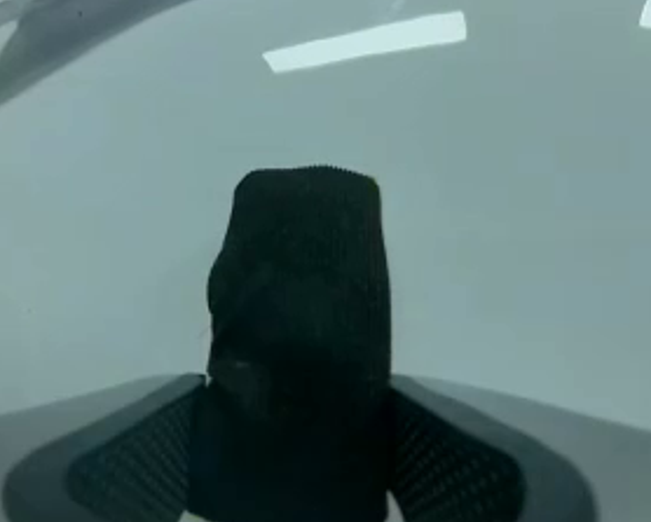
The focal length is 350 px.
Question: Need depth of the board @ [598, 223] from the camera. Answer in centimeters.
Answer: About 12.0 cm.

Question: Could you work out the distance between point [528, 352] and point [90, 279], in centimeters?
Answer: About 18.2 cm.

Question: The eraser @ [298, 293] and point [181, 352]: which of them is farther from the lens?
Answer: Point [181, 352].

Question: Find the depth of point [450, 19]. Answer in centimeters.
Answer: About 16.1 cm.

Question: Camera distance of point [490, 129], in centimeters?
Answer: About 13.8 cm.

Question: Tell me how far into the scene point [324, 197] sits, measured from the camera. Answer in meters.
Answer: About 0.108 m.

